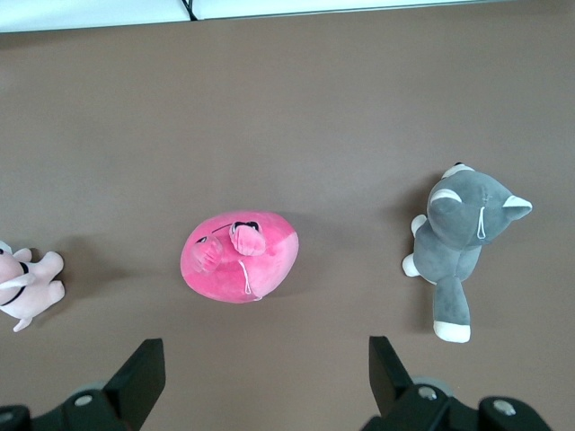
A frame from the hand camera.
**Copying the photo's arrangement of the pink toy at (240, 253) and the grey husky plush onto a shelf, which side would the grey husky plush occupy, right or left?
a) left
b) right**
b

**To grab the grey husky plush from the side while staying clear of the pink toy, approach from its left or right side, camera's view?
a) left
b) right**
b

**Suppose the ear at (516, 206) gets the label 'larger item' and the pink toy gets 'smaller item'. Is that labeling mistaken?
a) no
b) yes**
b

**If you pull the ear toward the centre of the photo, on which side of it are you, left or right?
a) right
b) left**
b

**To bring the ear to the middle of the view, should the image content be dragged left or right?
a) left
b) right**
a

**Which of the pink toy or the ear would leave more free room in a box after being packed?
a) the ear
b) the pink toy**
a

